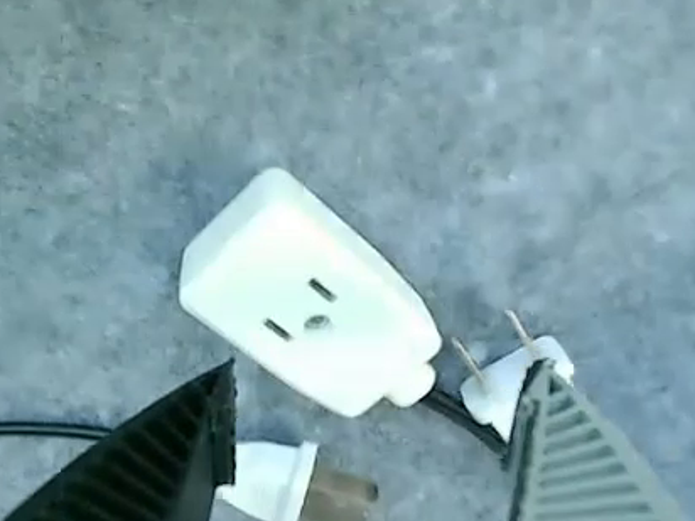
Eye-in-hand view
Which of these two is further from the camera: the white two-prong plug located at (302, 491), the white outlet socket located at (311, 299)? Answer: The white two-prong plug.
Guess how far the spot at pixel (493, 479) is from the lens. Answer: Roughly 18.4 cm.
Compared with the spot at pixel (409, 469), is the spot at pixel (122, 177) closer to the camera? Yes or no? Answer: Yes.
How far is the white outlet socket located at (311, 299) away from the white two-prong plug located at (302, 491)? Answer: Roughly 5.2 cm.
